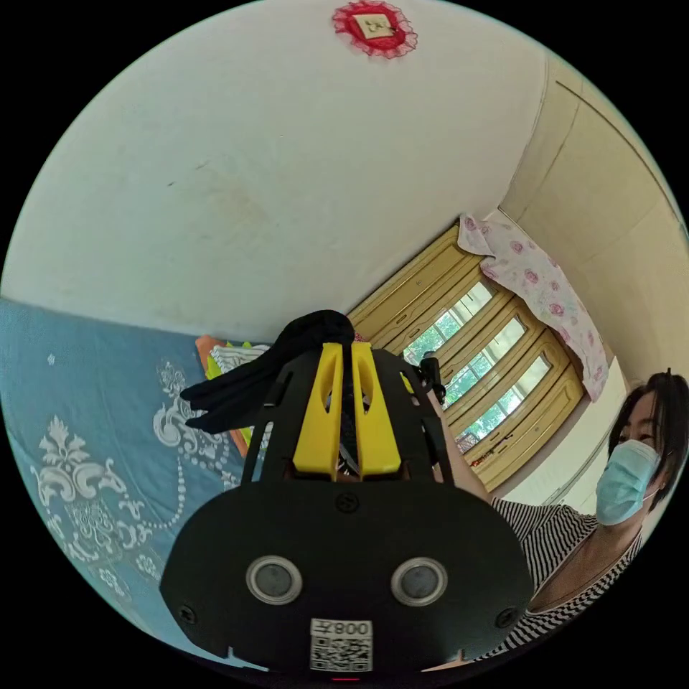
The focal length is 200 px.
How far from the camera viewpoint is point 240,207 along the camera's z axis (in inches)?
16.24

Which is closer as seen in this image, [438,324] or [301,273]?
[301,273]

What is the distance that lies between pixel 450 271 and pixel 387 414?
1.68m

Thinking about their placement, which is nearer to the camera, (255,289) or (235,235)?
(235,235)

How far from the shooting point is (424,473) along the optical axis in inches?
2.31

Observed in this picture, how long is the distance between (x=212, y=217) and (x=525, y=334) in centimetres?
201.7

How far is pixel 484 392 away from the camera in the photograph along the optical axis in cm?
129.3

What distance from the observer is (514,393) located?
4.080ft

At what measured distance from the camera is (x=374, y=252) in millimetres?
1095

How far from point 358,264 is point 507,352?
1.31 m

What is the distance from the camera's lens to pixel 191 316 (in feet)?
1.89

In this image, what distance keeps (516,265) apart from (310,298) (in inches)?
65.05

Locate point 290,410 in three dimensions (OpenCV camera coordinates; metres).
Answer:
(-0.024, 0.024, 0.080)

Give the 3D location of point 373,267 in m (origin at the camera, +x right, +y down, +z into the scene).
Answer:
(0.173, -0.554, 1.253)

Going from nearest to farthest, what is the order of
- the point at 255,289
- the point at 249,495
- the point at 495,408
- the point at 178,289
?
1. the point at 249,495
2. the point at 178,289
3. the point at 255,289
4. the point at 495,408

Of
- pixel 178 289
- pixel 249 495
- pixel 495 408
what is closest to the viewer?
pixel 249 495

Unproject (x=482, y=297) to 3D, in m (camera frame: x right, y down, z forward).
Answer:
(1.084, -0.436, 1.372)

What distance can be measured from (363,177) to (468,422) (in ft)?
5.23

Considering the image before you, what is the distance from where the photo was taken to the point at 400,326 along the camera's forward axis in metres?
1.45

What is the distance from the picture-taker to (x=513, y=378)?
1.25 meters

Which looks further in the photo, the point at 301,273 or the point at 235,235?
the point at 301,273

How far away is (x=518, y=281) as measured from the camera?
47.40 inches

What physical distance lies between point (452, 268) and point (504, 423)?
1284 mm
